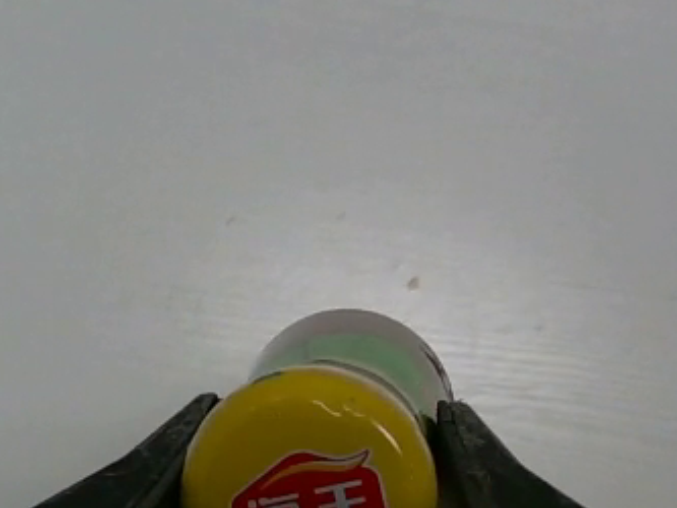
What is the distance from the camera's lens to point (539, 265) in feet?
1.291

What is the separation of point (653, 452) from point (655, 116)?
6.73 inches

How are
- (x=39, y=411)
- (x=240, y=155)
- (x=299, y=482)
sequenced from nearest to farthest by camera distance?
(x=299, y=482), (x=39, y=411), (x=240, y=155)

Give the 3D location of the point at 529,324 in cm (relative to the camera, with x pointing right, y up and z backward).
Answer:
(9.4, -3.5, -38.7)

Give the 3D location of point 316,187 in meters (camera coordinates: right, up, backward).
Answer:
(-0.011, 0.032, -0.398)

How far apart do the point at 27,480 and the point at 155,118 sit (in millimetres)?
183

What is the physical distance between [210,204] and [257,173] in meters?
0.027

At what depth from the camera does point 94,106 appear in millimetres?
404

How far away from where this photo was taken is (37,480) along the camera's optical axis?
36.3 centimetres

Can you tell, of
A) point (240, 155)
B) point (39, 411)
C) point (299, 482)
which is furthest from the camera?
point (240, 155)

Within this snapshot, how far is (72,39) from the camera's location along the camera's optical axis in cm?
41.2

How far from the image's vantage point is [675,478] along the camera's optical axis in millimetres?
373

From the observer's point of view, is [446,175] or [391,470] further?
[446,175]

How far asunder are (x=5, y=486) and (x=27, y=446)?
21 mm

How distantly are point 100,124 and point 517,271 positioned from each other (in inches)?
8.55

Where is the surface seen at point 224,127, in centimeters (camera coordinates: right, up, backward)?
(-5.6, 6.2, -40.4)

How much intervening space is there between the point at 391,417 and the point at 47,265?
32.0cm

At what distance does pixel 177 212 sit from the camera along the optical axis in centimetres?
39.3

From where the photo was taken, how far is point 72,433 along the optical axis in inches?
14.49

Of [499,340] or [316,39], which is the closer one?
[499,340]

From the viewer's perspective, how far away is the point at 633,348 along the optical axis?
0.386m

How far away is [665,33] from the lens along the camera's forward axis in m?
0.423

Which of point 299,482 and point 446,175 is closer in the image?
point 299,482
